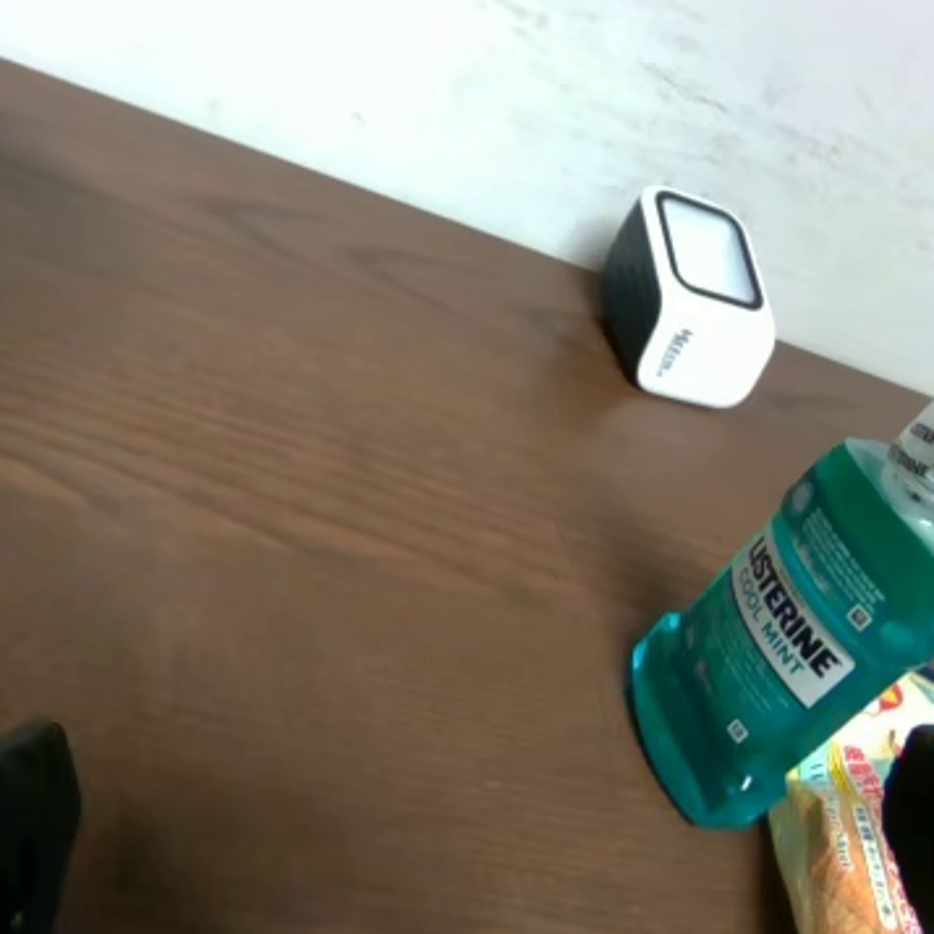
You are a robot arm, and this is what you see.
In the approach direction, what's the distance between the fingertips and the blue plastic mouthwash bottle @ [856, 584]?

5.2 in.

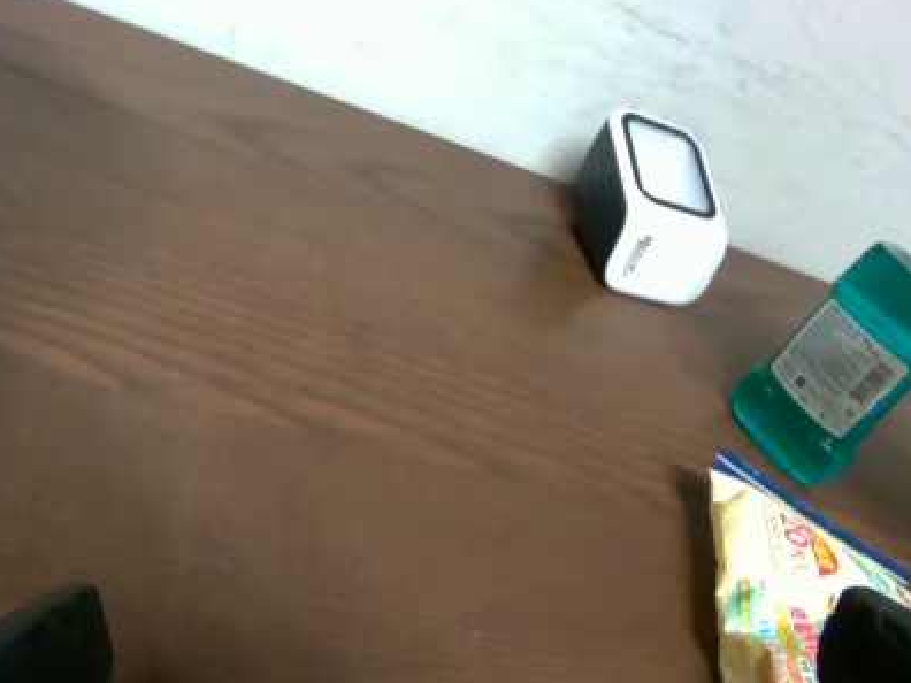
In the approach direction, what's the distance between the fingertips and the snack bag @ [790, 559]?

7.1 in.

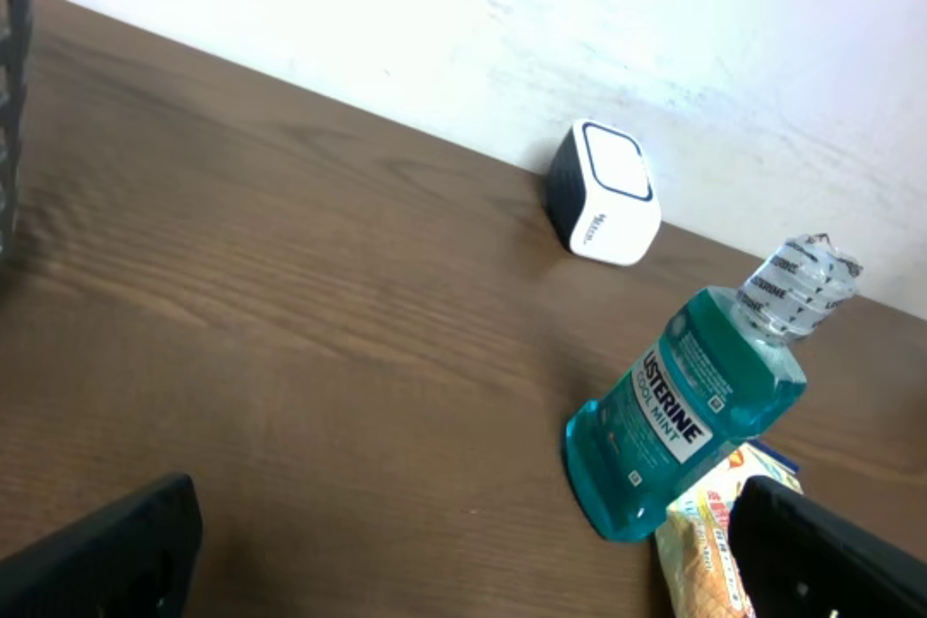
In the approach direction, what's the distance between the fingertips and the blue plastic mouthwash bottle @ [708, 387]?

5.3 in.

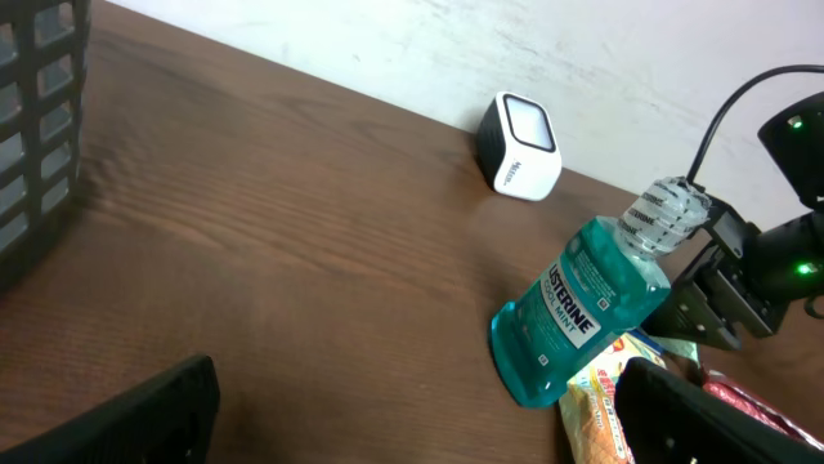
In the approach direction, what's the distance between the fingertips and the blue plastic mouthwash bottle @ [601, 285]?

5.3 in.

